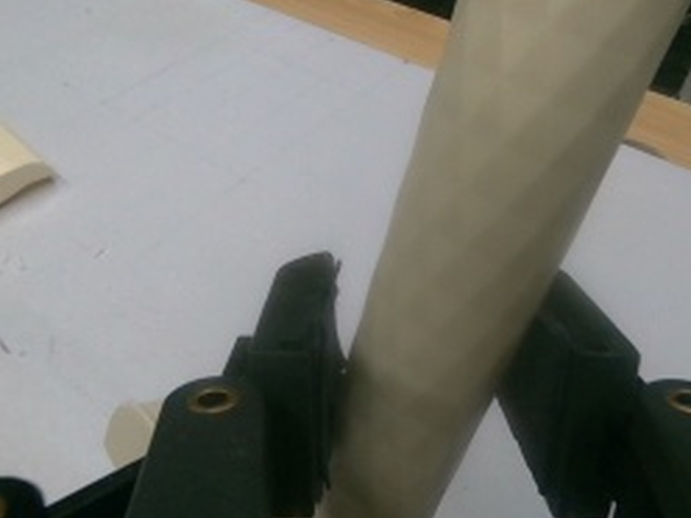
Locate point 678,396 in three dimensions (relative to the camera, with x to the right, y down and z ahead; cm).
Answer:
(3.9, 1.6, 6.9)

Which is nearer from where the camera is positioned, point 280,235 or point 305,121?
point 280,235

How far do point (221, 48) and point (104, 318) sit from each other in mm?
229

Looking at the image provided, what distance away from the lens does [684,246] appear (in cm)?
28.5

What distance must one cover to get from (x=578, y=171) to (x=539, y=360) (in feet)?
0.086

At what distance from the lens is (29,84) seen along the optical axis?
0.391 meters

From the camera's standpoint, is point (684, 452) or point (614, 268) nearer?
point (684, 452)

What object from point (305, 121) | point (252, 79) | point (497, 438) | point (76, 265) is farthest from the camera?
point (252, 79)

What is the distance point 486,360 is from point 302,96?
31.9 cm

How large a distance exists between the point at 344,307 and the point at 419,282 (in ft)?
0.619

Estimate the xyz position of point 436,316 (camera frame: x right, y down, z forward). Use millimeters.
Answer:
(12, 7, 78)

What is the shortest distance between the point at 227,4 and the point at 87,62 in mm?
114

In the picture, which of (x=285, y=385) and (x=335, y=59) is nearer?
(x=285, y=385)

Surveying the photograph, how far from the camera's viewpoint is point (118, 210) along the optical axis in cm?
31.1

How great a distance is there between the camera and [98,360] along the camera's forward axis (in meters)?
0.248

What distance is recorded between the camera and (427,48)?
44.9 cm

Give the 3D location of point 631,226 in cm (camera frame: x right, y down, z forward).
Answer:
(14.2, -1.6, 29.5)

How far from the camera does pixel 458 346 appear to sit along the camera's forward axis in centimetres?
7.9

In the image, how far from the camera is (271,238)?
0.295 metres

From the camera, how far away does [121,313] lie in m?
0.265

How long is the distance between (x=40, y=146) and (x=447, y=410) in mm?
332

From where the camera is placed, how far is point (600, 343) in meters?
0.073

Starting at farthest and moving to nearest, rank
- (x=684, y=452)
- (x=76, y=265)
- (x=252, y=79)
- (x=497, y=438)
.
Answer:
1. (x=252, y=79)
2. (x=76, y=265)
3. (x=497, y=438)
4. (x=684, y=452)
